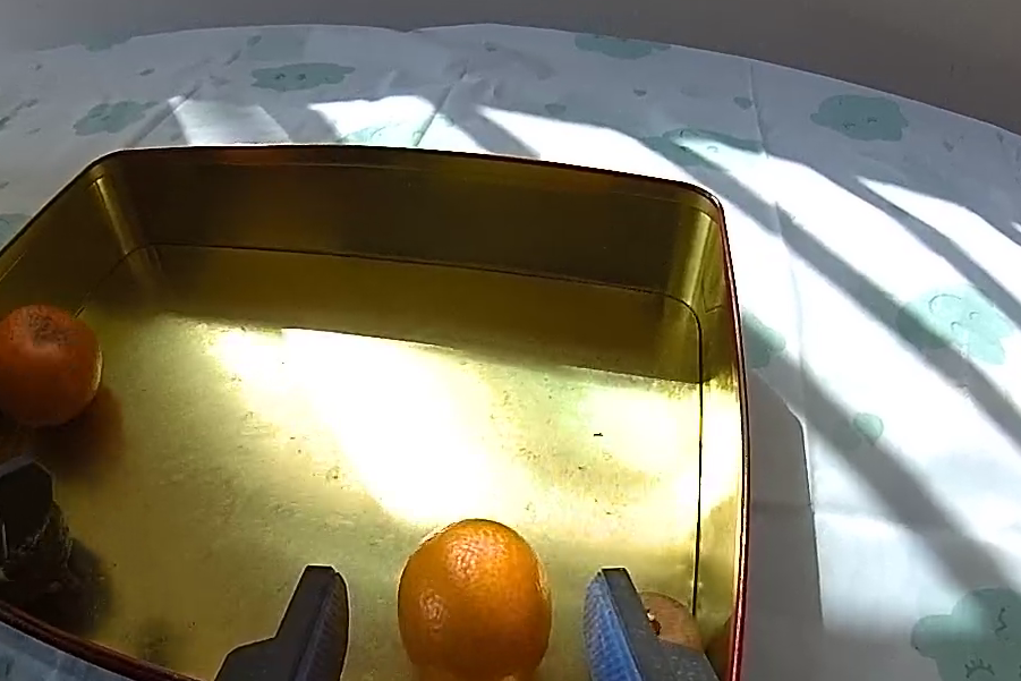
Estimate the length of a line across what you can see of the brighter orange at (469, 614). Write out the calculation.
Actual size ~ 3.3 cm
Endpoints: (400, 633), (550, 593)
Apparent size = sqrt((550 - 400)**2 + (633 - 593)**2) = 155 px
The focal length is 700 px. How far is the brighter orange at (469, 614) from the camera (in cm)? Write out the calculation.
Distance from the camera = focal length * actual size / apparent size = 700 * 3.3 / 155 = 14.9 cm
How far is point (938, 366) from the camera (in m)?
0.219
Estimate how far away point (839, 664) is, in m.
0.154
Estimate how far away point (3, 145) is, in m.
0.380
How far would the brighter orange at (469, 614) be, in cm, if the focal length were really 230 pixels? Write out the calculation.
Distance from the camera = focal length * actual size / apparent size = 230 * 3.3 / 155 = 4.9 cm
